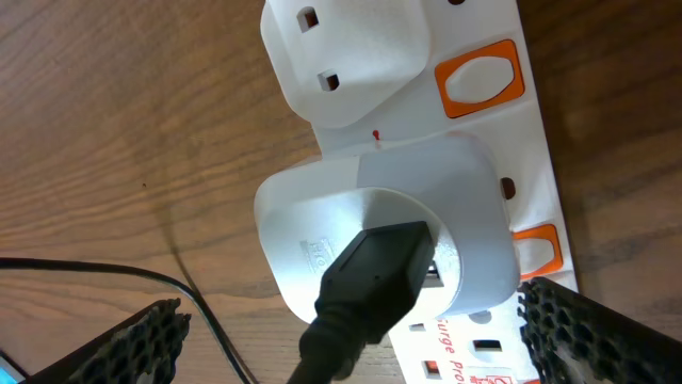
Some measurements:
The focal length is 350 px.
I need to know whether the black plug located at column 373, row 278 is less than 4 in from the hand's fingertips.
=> yep
